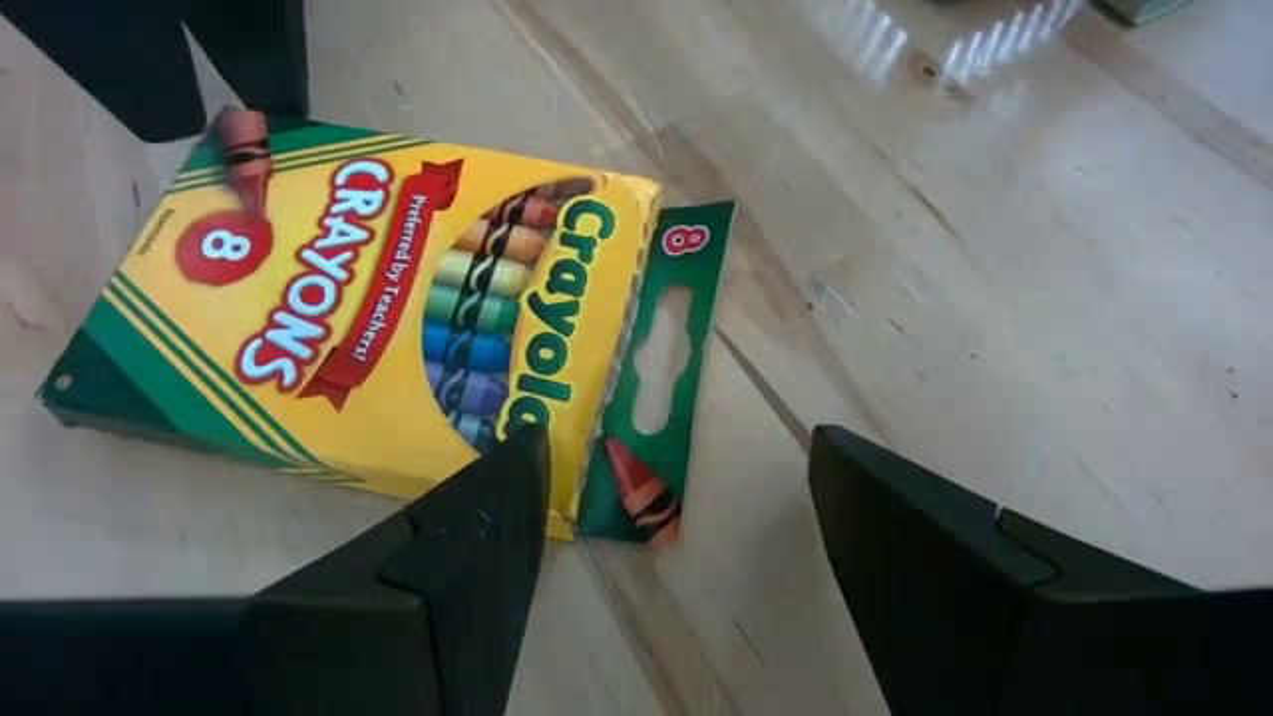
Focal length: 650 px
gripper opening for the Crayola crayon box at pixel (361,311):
66 millimetres
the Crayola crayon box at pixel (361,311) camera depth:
114 millimetres
